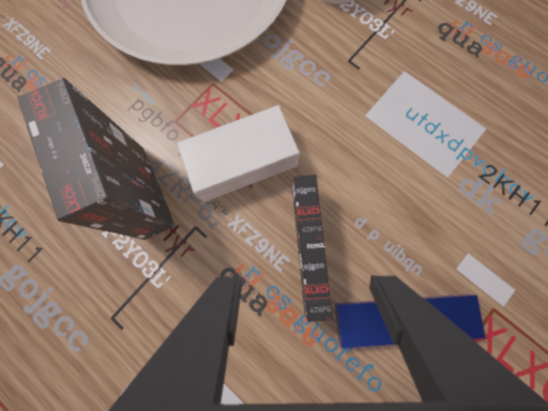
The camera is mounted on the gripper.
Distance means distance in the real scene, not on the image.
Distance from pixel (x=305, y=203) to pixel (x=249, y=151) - 6 centimeters
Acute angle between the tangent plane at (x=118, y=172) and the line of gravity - 0 degrees
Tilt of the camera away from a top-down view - 12 degrees
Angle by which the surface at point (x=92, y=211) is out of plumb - 1 degree
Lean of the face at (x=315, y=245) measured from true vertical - 90 degrees
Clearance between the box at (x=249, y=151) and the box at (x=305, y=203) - 2 centimeters
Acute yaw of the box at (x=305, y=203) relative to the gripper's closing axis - 86 degrees
